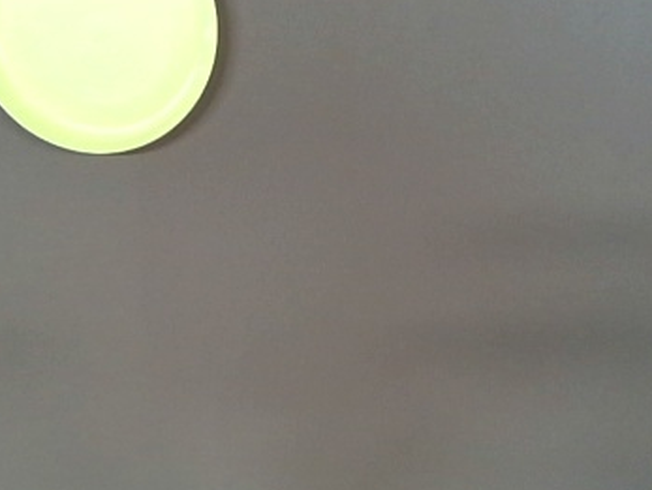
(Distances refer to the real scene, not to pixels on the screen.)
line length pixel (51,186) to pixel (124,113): 0.09 m
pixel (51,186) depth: 0.58 m
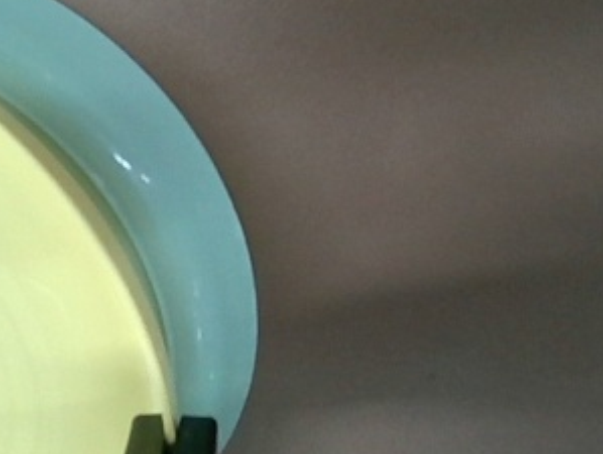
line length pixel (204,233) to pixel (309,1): 0.06 m
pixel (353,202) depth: 0.18 m
